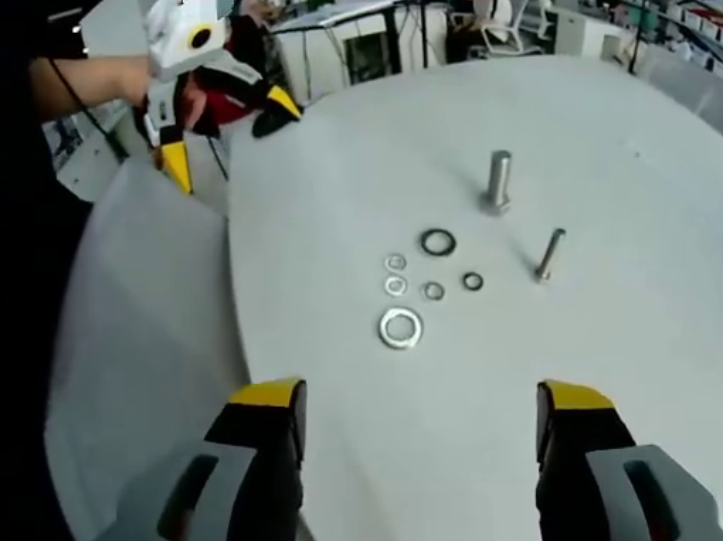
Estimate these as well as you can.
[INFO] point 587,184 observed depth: 27.8 centimeters
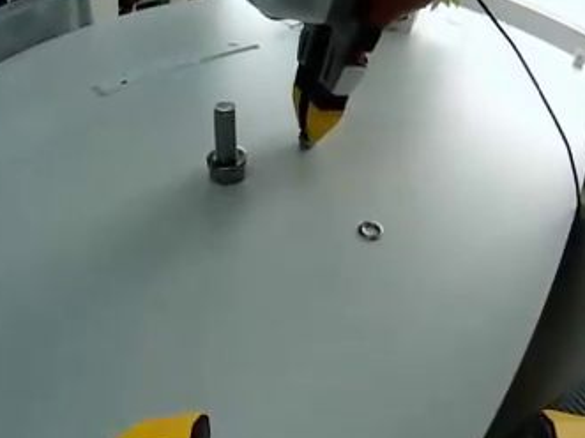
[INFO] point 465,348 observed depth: 21.0 centimeters
